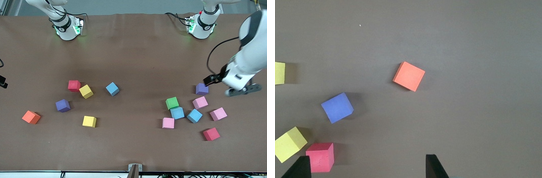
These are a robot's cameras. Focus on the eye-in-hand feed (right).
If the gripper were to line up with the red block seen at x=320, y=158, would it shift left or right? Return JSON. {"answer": "left"}
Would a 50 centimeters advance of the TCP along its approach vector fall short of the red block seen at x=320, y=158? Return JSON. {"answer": false}
